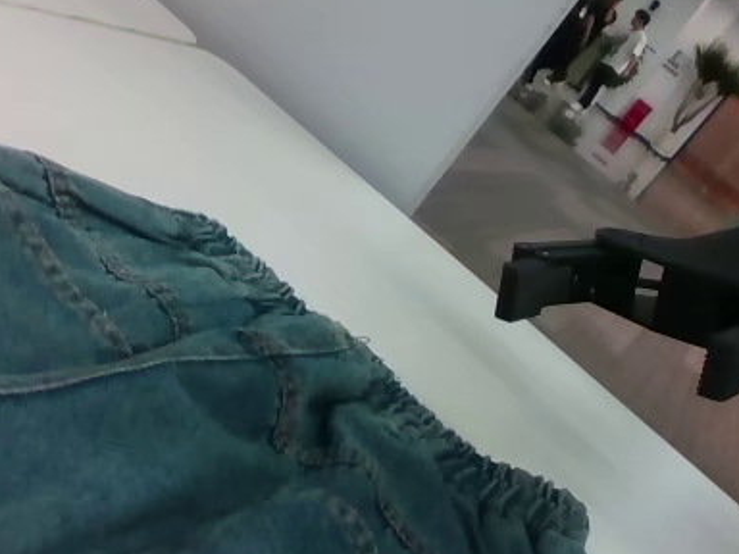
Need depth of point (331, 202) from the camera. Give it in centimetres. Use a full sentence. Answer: Point (331, 202) is at a depth of 78.2 centimetres.
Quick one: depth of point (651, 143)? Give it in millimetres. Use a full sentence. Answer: Seen from the camera, point (651, 143) lies at a depth of 5765 millimetres.
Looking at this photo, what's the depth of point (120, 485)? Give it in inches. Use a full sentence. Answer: The camera sees point (120, 485) at a depth of 13.7 inches.
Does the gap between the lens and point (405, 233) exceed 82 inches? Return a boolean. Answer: False
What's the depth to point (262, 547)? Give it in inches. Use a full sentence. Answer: The z-distance from the camera to point (262, 547) is 14.7 inches.
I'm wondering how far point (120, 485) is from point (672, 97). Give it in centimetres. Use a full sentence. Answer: The estimated distance from point (120, 485) to point (672, 97) is 565.9 centimetres.
